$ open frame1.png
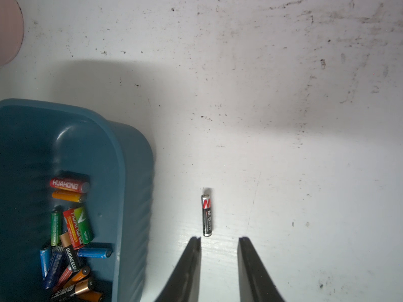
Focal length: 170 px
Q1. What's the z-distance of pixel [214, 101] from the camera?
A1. 18.3 cm

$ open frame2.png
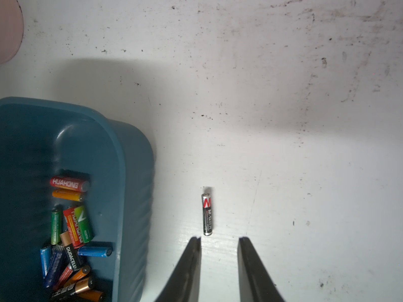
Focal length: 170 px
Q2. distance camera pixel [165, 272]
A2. 21.3 cm

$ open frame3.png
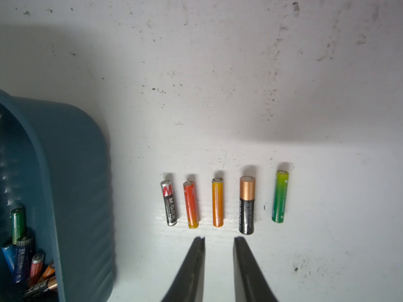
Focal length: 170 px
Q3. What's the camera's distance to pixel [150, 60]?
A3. 15.3 cm

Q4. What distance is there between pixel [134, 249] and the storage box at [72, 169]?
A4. 11.1 cm

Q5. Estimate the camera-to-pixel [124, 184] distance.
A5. 18.4 cm

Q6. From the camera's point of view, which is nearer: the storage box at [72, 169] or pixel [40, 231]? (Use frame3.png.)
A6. the storage box at [72, 169]

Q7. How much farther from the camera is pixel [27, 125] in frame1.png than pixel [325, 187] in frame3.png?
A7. 6.6 cm

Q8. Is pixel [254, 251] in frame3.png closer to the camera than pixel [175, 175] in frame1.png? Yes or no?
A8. yes

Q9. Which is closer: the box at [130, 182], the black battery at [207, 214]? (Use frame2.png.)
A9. the box

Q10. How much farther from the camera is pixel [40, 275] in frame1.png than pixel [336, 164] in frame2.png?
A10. 8.2 cm

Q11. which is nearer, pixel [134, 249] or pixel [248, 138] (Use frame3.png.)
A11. pixel [248, 138]

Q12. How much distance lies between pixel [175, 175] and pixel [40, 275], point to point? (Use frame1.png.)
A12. 22.2 cm

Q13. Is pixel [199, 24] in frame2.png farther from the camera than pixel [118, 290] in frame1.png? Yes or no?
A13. yes

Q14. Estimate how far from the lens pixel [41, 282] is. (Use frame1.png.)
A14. 23.8 cm

